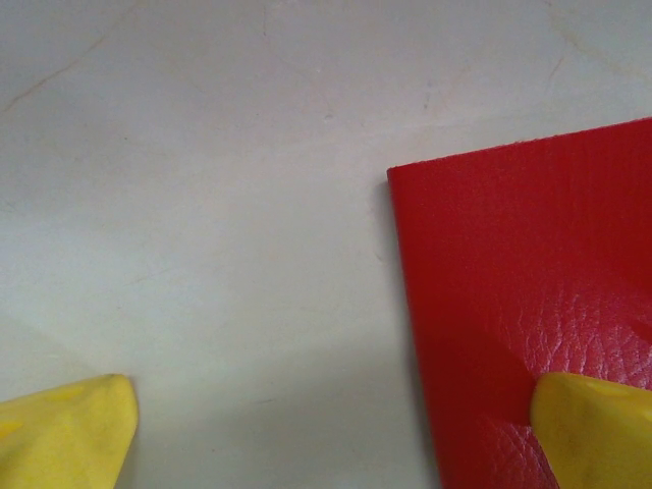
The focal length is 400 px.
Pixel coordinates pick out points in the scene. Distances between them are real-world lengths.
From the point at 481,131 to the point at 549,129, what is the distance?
1.8 cm

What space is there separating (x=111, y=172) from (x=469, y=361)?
93 millimetres

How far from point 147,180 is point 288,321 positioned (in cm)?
4.6

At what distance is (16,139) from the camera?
0.087 m

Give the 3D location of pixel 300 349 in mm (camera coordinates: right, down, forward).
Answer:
(-6, 26, 97)

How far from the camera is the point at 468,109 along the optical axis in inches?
3.82

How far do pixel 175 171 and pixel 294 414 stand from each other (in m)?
0.064

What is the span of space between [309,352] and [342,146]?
5.0cm

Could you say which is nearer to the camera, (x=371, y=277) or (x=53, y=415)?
(x=53, y=415)

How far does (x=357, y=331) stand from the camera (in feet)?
0.321

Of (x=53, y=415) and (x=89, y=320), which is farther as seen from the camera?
(x=89, y=320)

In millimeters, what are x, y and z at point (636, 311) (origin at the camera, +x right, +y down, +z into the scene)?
(71, 15, 90)

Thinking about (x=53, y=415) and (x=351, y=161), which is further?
(x=351, y=161)

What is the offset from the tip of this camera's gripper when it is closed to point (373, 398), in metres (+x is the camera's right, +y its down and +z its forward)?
(0.010, 0.004, 0.006)

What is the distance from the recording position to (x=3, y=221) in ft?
0.290

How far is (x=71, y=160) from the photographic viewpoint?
89 mm

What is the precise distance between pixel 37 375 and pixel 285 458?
0.201ft

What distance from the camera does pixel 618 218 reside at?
9.3 cm

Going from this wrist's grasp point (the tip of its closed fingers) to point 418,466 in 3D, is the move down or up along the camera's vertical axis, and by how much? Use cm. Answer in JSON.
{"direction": "down", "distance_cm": 2.2}

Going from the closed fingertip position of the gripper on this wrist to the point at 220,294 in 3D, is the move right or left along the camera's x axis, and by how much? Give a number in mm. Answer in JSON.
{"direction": "left", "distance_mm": 26}

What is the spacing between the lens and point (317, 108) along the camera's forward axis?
0.307 ft

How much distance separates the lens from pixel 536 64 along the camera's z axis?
0.321 ft

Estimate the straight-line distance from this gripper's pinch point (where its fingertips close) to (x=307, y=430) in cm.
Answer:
1.4

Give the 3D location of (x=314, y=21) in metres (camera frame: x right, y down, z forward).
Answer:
(-0.003, -0.051, 0.092)

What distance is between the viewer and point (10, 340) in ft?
0.296
